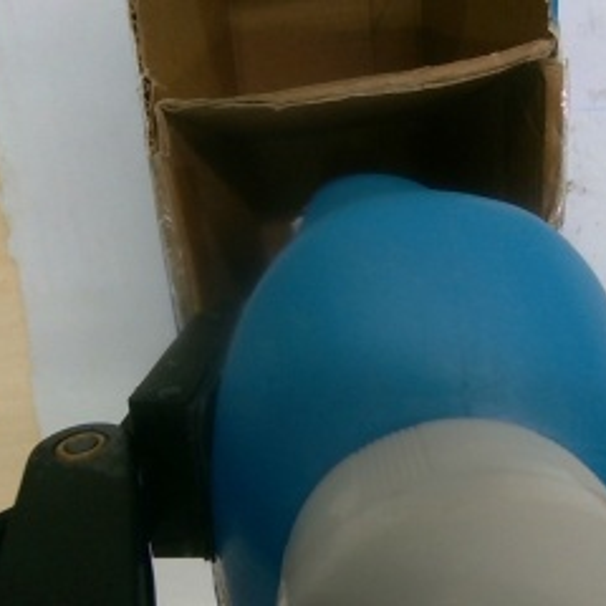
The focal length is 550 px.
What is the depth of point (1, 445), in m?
0.341
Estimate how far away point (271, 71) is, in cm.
28.3
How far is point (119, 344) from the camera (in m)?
0.317
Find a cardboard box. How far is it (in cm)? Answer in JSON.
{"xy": [306, 92], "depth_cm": 13.3}
